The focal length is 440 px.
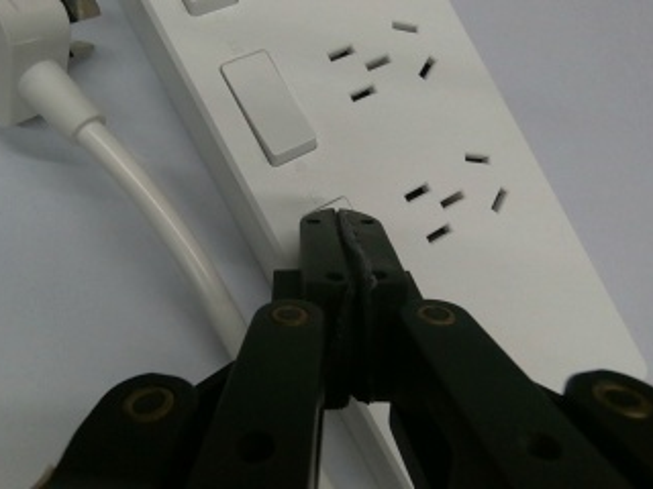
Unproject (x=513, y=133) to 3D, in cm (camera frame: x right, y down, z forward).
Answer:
(5.6, -3.4, 13.6)

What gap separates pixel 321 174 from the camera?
116 millimetres

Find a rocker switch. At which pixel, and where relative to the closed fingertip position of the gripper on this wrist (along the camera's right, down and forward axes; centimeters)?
[268, 109], offset (-2.0, -3.7, 0.1)

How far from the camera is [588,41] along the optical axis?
0.186 metres

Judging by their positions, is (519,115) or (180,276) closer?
(180,276)

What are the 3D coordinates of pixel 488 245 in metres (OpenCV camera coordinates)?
(0.046, 0.000, 0.127)

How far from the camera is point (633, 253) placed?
174 millimetres

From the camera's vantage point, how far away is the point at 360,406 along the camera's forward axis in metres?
0.106

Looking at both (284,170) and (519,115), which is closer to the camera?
(284,170)

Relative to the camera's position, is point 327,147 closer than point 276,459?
No

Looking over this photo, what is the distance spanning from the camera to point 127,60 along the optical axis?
130 mm

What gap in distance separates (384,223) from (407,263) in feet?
0.041

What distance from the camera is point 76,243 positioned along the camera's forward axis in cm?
11.7

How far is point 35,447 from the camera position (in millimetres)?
107

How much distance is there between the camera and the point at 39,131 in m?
0.119

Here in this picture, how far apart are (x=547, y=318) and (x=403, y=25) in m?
0.095

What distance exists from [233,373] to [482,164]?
10.1 cm

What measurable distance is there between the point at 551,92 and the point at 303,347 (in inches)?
6.36
